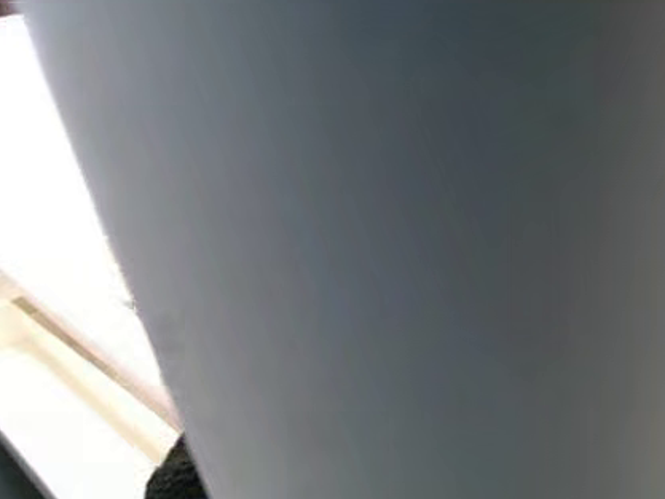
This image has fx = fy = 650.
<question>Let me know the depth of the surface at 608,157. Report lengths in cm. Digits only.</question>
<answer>3.9</answer>
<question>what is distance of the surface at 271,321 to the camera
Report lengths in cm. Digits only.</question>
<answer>4.8</answer>
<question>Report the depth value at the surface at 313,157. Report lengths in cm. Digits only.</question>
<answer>4.2</answer>
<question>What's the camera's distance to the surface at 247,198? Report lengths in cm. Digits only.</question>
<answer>4.4</answer>
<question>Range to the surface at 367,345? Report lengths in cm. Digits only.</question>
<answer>4.6</answer>
